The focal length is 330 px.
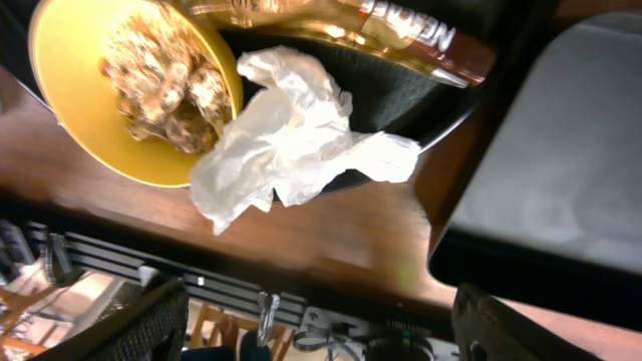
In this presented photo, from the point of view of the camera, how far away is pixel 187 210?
0.988ft

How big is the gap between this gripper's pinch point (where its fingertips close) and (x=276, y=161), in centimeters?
8.2

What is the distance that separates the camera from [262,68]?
16.4cm

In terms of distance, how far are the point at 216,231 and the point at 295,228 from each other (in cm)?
15.0

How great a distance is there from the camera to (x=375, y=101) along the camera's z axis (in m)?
0.212

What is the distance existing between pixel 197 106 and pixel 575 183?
0.842ft

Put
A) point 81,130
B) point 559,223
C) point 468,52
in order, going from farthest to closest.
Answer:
point 559,223 → point 81,130 → point 468,52

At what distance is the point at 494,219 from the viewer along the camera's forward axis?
9.64 inches

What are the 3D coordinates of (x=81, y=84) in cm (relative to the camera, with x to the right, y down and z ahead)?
(-15.1, -6.1, 20.6)

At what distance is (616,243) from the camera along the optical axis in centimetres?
23.6

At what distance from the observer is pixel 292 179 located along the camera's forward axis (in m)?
0.168

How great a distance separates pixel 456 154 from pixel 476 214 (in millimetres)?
54

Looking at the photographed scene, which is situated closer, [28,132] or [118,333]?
[118,333]

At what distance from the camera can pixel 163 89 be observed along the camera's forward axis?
20.4 cm

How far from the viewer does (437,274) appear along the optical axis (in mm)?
236

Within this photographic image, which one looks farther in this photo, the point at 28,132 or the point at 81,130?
the point at 28,132

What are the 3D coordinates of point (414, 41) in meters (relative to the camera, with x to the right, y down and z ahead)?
(0.047, -0.067, 0.157)

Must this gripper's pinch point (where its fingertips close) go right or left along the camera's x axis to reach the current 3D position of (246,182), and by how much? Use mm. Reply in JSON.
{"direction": "left", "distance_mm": 33}

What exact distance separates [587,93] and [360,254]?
0.647ft

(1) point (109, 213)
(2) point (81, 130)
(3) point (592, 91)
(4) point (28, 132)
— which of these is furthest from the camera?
(1) point (109, 213)

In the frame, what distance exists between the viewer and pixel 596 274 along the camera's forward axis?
0.256 meters

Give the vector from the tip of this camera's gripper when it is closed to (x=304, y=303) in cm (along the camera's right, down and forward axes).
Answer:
(-1.3, 8.5, 22.1)

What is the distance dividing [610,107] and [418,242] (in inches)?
6.04

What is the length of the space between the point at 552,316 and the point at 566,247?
97 mm

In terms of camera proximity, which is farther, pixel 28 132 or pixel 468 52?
pixel 28 132

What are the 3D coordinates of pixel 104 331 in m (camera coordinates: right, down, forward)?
(-0.042, 0.030, 0.064)

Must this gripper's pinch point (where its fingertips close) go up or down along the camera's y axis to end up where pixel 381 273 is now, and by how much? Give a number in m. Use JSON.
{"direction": "down", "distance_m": 0.052}
